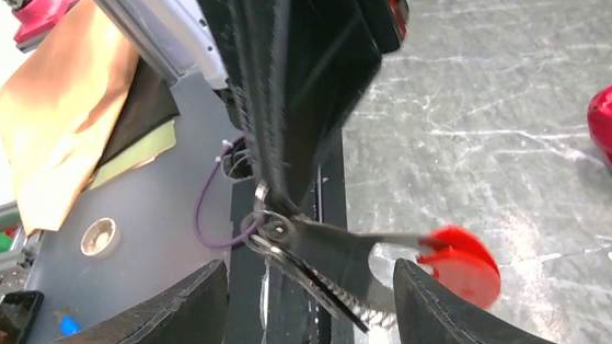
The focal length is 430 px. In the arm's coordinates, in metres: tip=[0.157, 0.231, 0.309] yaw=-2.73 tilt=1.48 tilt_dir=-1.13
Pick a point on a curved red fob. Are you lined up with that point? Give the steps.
Curved red fob: pixel (465, 268)
Spot straight below the gripper: (313, 273)
Gap right in the image ≈ 0.051 m
Gap up in the image ≈ 0.007 m
Image right, in the arm's axes = (cos(yaw), sin(yaw)) = (cos(-2.73), sin(-2.73)) = (-0.916, -0.400)
Image up, in the arm's axes = (-sin(yaw), cos(yaw)) = (0.400, -0.916)
Move = gap right × image right + gap up × image up = 0.051 × (-0.916, -0.400) + 0.007 × (0.400, -0.916) = (-0.044, -0.027) m
Target = tip + move = (0.157, 0.231) + (-0.044, -0.027) = (0.113, 0.204) m
Distance to move = √((-0.044)² + (-0.027)²) = 0.052 m
Lined up (within 0.02 m)? 0.052 ≥ 0.02, so no
